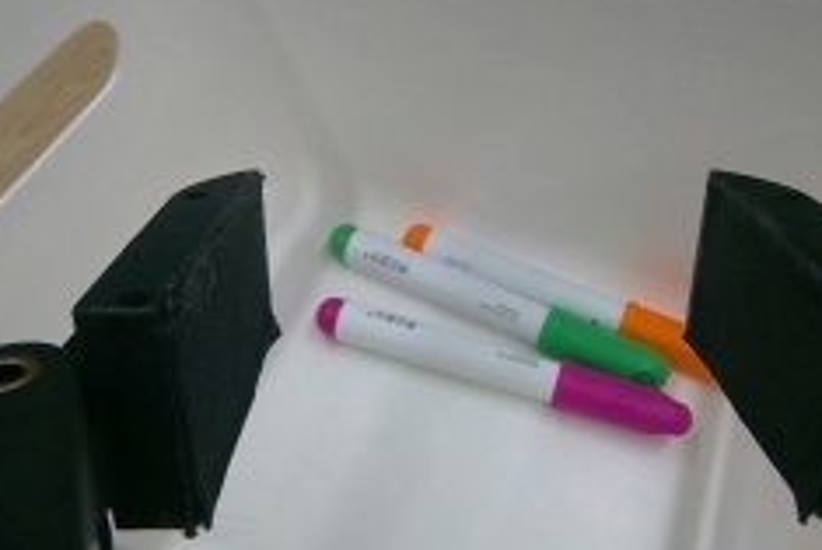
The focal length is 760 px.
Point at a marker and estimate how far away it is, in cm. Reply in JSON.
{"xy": [575, 387], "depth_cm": 26.4}
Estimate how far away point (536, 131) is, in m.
0.253
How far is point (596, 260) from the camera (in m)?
0.284
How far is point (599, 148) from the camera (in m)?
0.248
